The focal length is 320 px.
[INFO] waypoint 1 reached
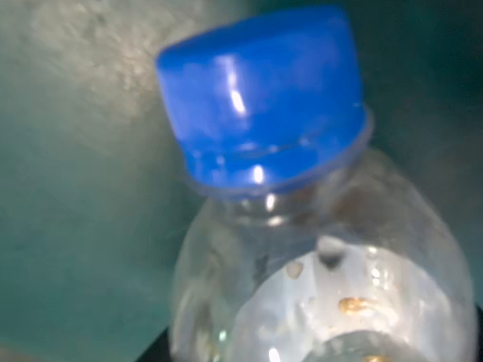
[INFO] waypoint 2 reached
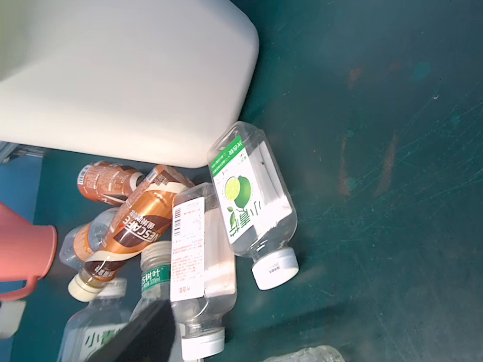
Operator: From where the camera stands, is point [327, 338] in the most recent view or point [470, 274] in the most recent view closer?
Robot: point [470, 274] in the most recent view
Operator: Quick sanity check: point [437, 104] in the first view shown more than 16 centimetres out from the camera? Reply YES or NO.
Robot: NO
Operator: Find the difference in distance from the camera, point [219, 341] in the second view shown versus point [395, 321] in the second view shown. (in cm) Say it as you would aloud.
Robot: eleven centimetres
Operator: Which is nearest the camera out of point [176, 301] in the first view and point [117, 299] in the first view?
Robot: point [176, 301] in the first view
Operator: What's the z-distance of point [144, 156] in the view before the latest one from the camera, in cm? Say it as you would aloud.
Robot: ten centimetres
